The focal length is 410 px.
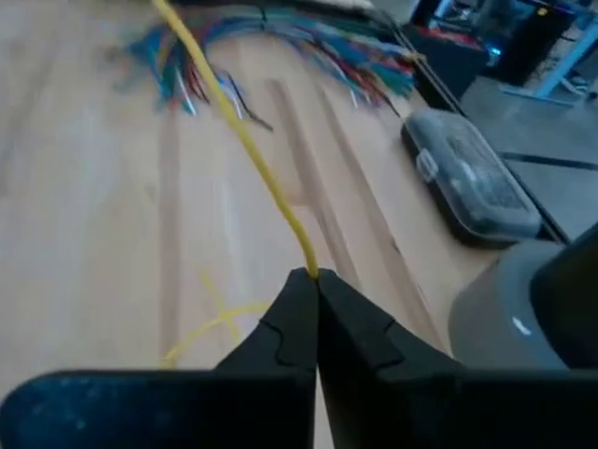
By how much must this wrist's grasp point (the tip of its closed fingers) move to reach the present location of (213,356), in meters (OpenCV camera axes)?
(-0.048, 0.050, 0.098)

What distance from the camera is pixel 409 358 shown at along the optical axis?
6.3 centimetres

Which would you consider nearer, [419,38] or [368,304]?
[368,304]

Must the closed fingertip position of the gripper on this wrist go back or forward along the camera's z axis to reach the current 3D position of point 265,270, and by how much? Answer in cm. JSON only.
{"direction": "forward", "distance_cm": 14.4}

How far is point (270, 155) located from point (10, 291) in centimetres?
20.4

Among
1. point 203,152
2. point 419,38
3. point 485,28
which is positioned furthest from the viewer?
point 485,28

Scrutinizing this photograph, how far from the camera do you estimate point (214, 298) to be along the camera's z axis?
0.752 ft

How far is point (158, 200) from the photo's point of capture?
26.3cm

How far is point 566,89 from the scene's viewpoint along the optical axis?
10.133 ft

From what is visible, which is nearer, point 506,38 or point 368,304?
point 368,304

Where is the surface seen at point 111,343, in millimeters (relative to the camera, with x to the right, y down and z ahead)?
(-93, 59, 194)

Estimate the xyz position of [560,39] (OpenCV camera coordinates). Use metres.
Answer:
(1.634, -1.161, 2.609)

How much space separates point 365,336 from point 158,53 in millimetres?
369

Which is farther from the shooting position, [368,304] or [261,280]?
[261,280]

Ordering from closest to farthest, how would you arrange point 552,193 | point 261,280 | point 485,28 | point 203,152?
point 261,280 → point 203,152 → point 552,193 → point 485,28

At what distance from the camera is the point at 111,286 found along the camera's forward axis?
0.701ft

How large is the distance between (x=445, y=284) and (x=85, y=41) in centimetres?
37.3

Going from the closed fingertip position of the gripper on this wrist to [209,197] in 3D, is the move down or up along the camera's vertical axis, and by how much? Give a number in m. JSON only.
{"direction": "up", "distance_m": 0.036}

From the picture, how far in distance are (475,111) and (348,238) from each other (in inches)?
94.29

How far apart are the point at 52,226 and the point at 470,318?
254mm

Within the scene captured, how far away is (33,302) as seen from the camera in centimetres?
19.5

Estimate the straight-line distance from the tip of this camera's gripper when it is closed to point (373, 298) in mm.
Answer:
165

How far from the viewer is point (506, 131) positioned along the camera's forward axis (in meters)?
2.327

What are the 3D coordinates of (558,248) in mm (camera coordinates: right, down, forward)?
(167, 16, 270)

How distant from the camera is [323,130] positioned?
1.238 ft

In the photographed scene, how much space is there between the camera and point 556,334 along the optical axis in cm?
21.8

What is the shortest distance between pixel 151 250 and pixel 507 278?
0.211 metres
